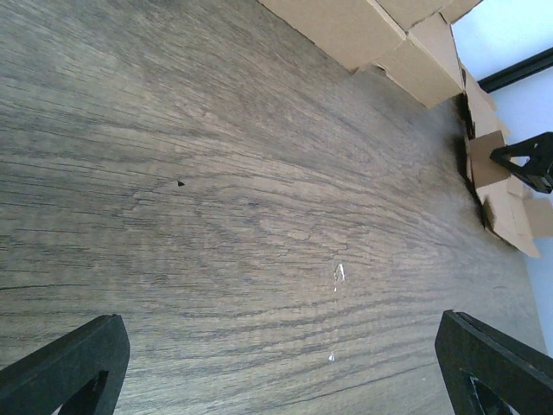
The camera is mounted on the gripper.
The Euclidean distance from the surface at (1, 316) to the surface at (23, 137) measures 0.071 m.
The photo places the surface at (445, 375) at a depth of 0.091 m.
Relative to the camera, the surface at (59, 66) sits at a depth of 0.155 m.
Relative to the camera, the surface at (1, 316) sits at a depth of 0.121 m.
